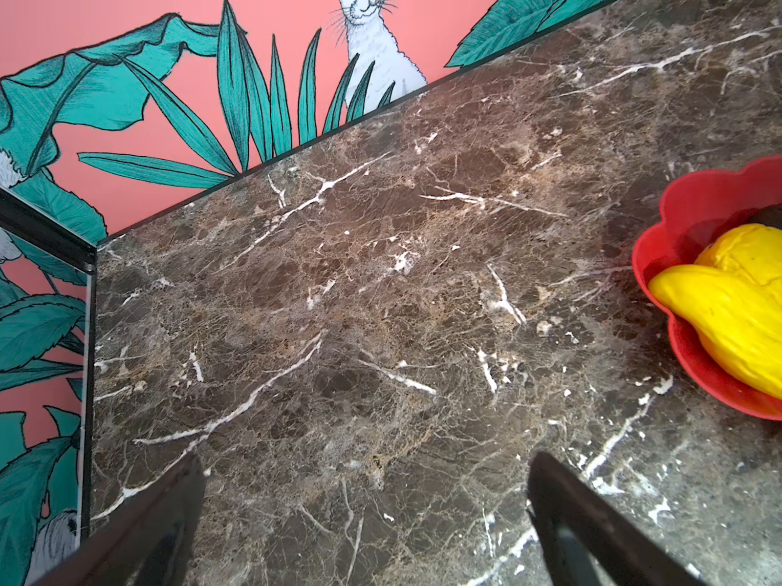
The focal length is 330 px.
how far up or down should you move the gripper, in its own frame, to line up on the fruit bowl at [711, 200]?
Up 1.8cm.
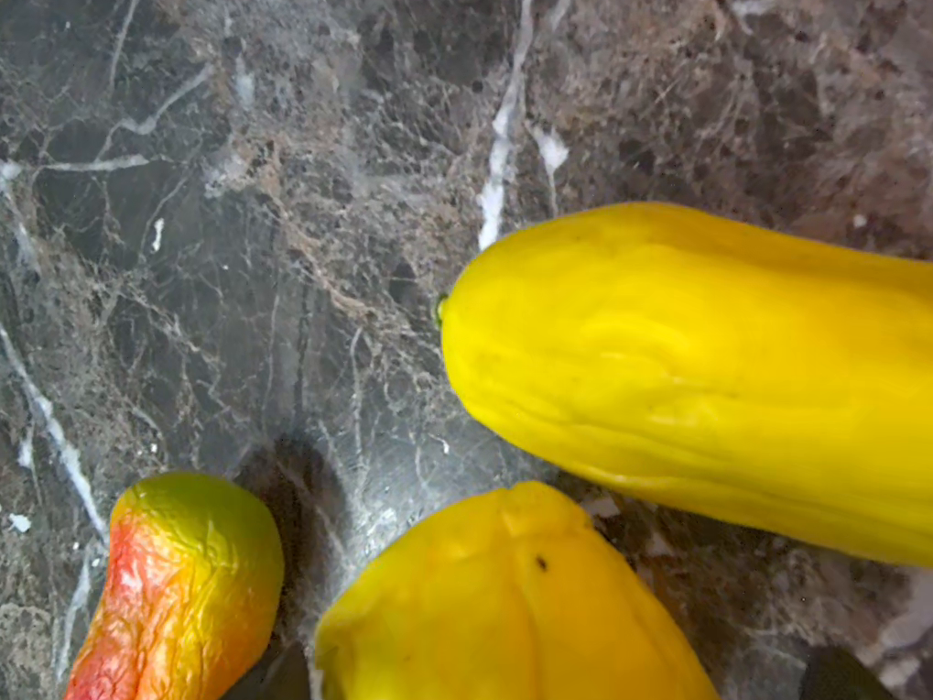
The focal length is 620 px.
how far up or down should you move the gripper, in its own frame, to line up on the long yellow fruit at [883, 408]?
Up 4.2cm.
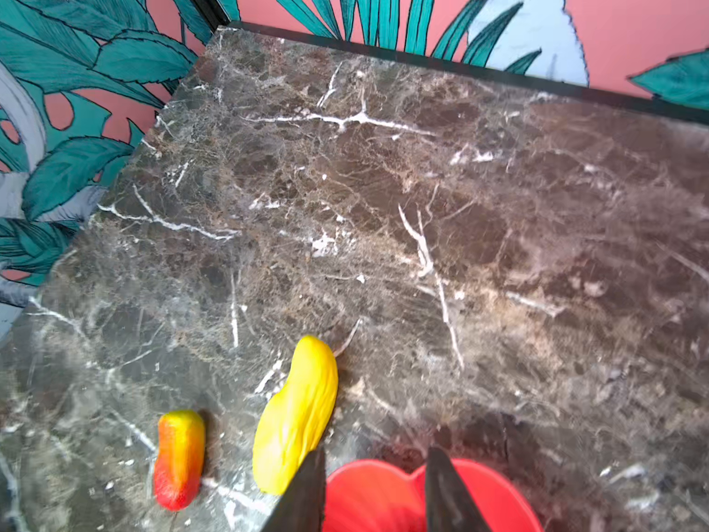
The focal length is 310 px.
how far up or down should you move the gripper, in its own frame, to line up on the red flower-shaped fruit bowl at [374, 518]?
Down 18.0cm.
